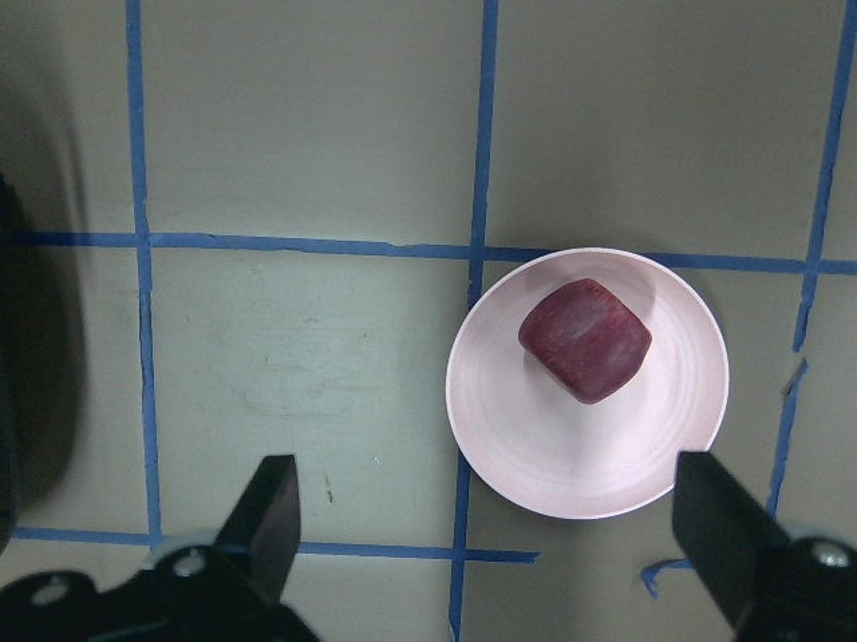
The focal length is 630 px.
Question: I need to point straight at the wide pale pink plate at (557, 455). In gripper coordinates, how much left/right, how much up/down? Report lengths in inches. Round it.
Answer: 3 inches right, 5 inches down

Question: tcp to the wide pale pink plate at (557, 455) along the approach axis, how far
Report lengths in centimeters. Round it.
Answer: 30 centimeters

